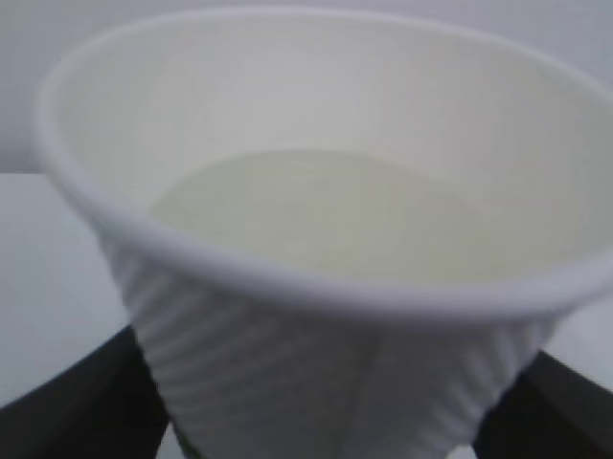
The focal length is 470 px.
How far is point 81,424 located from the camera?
0.07 metres

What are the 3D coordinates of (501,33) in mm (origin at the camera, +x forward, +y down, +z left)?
(240, -91, -98)

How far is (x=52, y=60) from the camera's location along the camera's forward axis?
0.23 metres

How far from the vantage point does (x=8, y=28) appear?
221 millimetres

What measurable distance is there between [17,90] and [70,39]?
4.2 cm

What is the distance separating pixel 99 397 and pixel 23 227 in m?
0.17

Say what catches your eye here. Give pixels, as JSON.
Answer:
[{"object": "cup", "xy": [316, 190]}]

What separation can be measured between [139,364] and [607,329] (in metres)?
0.19

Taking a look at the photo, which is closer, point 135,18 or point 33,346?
point 33,346

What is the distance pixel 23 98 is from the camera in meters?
0.24

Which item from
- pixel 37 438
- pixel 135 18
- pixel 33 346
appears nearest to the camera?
pixel 37 438

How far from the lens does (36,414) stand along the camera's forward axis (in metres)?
0.07

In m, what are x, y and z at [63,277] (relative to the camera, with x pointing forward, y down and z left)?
(0.192, 0.026, 0.098)

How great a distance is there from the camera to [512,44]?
24.4 centimetres

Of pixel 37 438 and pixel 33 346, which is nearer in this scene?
pixel 37 438

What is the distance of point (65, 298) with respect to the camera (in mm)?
183

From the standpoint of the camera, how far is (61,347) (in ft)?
0.54
